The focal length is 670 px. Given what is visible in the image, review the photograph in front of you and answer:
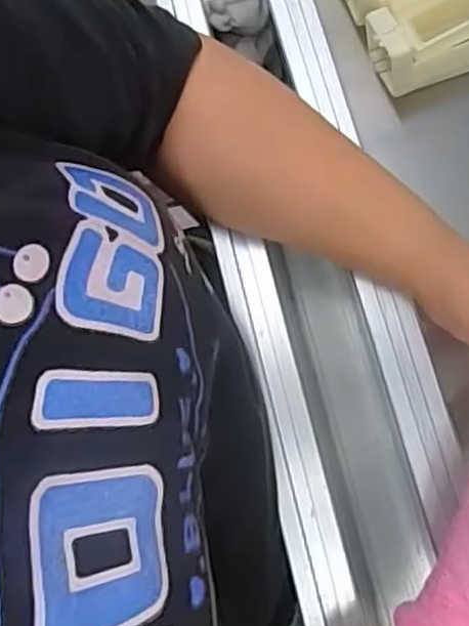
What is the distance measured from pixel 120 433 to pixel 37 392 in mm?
34

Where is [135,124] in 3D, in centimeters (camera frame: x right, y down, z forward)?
(-4.4, -8.5, 30.1)

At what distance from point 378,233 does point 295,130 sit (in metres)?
0.07

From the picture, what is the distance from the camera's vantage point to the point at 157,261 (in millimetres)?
278

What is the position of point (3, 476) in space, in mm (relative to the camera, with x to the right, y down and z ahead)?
(-64, 43, 230)

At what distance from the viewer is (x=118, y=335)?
0.26 meters

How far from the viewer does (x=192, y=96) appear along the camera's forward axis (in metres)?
0.33

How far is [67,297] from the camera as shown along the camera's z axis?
0.24m

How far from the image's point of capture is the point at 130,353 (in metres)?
0.26

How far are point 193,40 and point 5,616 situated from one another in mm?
252

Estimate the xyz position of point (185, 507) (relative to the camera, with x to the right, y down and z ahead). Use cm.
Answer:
(-1.4, 6.6, 27.8)

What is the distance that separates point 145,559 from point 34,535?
40mm

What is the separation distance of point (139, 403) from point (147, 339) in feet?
0.07

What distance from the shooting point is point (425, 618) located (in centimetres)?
30.8

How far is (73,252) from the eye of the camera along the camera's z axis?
0.797ft

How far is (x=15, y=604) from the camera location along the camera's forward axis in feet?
0.75

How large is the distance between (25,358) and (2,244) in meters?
0.04

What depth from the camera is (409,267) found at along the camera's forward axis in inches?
12.93
